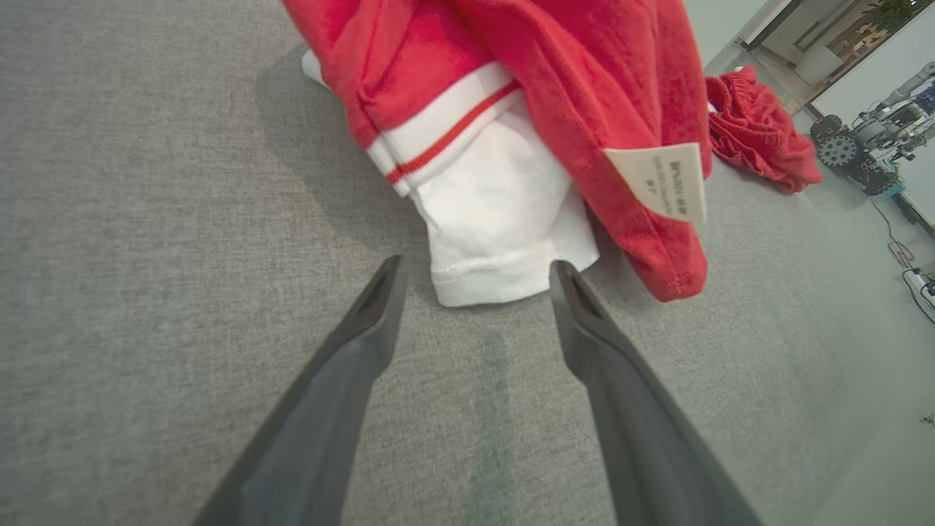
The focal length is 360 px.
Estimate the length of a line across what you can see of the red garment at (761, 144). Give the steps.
Physical size: about 14.5 cm
Endpoints: (709, 77), (797, 191)
Apparent size = sqrt((797 - 709)^2 + (191 - 77)^2) = 144 px
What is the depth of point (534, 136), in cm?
12.2
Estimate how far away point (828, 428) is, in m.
0.20
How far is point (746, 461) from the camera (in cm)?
15.7
